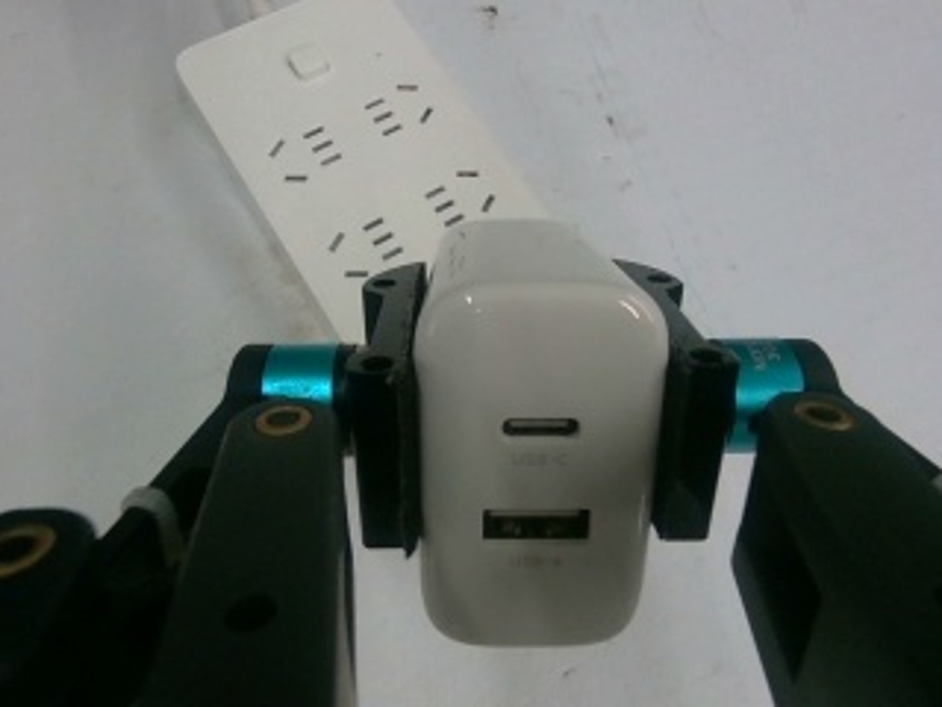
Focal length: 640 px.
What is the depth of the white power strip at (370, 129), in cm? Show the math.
True size ≈ 8.7 cm
Opposite edges: (257, 205), (448, 77)
Size in pixels = √((448 − 257)² + (205 − 77)²) = 230 px
Depth = focal length × true size ÷ size in pixels = 640 × 8.7 ÷ 230 = 24.2 cm
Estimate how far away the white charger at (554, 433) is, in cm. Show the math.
True size ≈ 3.1 cm
Opposite edges: (422, 433), (657, 433)
Size in pixels = 657 − 422 = 235 px
Depth = focal length × true size ÷ size in pixels = 640 × 3.1 ÷ 235 = 8.4 cm
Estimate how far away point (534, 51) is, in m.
0.29
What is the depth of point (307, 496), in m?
0.06
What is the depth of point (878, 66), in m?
0.31
